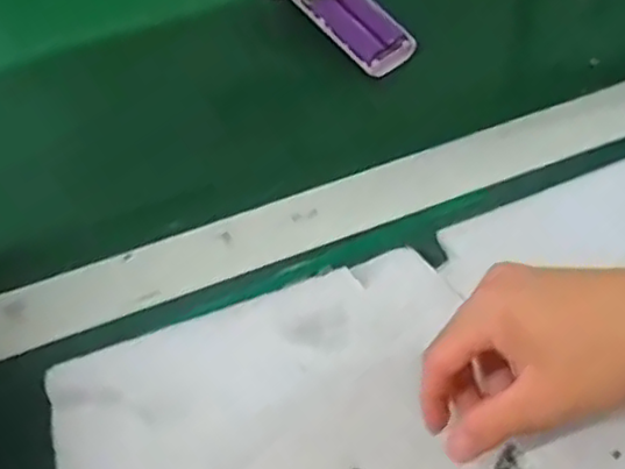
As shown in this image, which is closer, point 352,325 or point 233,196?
point 352,325

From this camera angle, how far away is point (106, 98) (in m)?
0.632

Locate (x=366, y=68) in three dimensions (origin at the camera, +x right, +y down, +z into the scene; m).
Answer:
(0.038, -0.116, 0.516)

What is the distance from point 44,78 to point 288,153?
20.2cm

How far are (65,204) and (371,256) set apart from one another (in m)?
0.294

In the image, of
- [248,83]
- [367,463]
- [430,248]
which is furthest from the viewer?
[248,83]

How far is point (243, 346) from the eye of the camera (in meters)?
0.416

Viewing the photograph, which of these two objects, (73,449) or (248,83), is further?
(248,83)

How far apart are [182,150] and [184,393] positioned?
0.272 metres

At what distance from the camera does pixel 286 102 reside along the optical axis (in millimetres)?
619

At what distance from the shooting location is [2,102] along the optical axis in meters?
0.620

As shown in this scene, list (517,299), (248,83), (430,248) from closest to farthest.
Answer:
(517,299), (430,248), (248,83)

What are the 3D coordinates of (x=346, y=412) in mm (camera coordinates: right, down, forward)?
(18, 91, 393)

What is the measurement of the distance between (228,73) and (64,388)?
0.301 m

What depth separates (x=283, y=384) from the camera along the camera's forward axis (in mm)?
404

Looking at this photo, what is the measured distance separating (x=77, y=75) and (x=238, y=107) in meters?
0.130

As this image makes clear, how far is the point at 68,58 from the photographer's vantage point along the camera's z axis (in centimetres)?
62.9

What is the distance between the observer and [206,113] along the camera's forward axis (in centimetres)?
62.7

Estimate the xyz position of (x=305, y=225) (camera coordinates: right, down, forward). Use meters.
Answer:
(-0.003, -0.006, 0.466)

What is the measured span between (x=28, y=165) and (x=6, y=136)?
0.028m

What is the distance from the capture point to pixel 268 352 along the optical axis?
41.3 centimetres

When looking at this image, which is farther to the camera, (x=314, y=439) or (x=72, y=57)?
(x=72, y=57)

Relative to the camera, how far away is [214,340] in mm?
420
